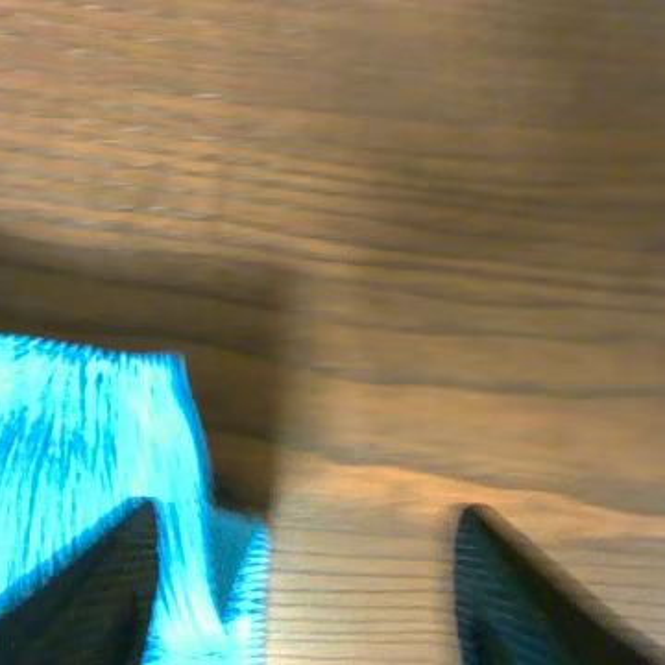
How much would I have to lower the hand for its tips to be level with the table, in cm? ~9.1 cm
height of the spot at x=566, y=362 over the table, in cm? ~0.0 cm
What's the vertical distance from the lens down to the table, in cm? ~18.6 cm
